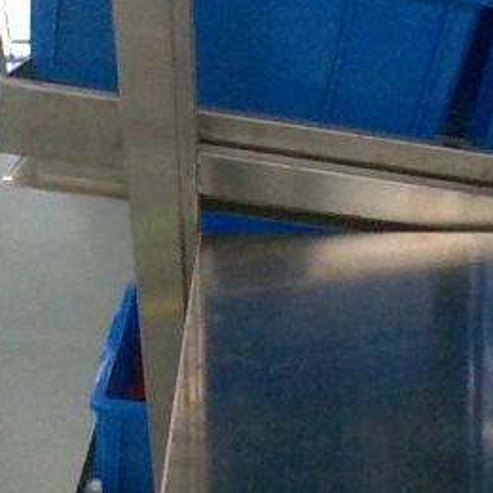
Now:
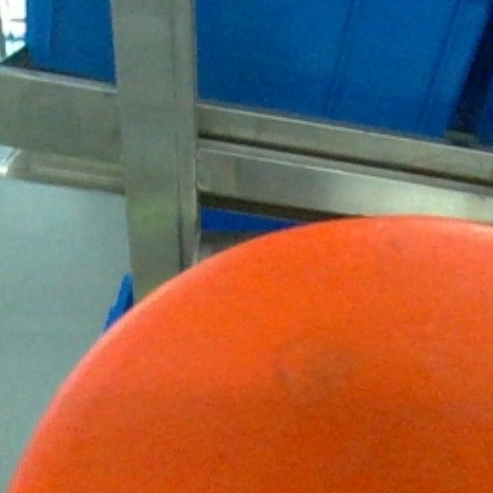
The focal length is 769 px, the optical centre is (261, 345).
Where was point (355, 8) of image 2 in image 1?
[348, 17]
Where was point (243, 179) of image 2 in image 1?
[243, 182]
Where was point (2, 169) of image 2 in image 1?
[8, 178]
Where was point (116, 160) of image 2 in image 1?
[119, 166]
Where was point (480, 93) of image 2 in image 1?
[471, 98]
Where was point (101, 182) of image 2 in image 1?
[105, 188]
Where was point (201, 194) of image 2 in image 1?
[202, 197]
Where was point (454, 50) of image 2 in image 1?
[444, 55]
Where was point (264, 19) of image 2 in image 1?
[260, 29]
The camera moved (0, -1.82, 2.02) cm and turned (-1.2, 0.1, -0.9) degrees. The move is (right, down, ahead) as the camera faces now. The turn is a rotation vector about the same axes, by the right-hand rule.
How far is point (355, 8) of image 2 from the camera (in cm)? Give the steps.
In image 1: (348, 17)
Lens distortion: small
With the camera's turn undone = (348, 17) rotated by (1.2, -0.1, 0.9) degrees = (353, -1)
Disparity in y = -1 - 8 = -9 px, too small to triangulate
Estimated depth ~ 74.5 cm
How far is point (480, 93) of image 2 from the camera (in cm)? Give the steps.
In image 1: (471, 98)
Lens distortion: small
With the camera's turn undone = (471, 98) rotated by (1.2, -0.1, 0.9) degrees = (475, 84)
Disparity in y = 84 - 93 = -9 px, too small to triangulate
Estimated depth ~ 85.2 cm
